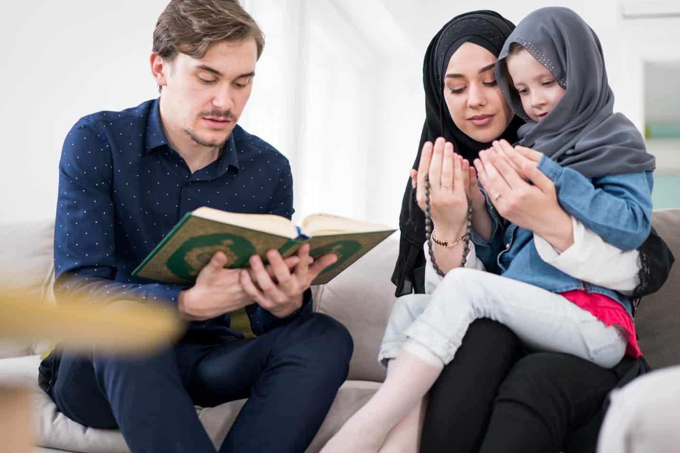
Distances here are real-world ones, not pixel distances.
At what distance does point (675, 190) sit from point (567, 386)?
4076mm

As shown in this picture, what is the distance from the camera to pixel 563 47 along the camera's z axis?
1480 millimetres

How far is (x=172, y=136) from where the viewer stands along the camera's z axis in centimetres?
163

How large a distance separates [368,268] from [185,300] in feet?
2.46

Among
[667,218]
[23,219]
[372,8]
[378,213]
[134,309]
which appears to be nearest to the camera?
[134,309]

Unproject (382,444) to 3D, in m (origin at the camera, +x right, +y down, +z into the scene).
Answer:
(0.07, 0.38, 1.21)

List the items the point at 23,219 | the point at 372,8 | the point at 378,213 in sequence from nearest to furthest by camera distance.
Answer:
the point at 23,219, the point at 372,8, the point at 378,213

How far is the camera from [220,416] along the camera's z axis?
1431mm

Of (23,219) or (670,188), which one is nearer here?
(23,219)

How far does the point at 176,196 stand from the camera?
1584 millimetres

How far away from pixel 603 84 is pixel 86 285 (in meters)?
1.15

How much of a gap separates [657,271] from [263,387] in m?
0.78

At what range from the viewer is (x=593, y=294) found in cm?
131

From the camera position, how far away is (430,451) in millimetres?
1169

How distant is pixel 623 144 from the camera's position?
4.50ft

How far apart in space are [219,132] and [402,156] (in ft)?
11.7

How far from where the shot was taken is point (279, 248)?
123 centimetres

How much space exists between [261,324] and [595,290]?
692mm

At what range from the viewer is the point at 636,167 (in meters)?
1.35

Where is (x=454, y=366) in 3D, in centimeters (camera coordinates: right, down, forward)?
(20, 24, 121)

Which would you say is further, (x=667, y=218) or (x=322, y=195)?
(x=322, y=195)

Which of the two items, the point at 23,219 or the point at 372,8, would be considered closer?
the point at 23,219

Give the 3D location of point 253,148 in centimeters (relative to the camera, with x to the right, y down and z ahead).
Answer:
(-21, -19, 173)
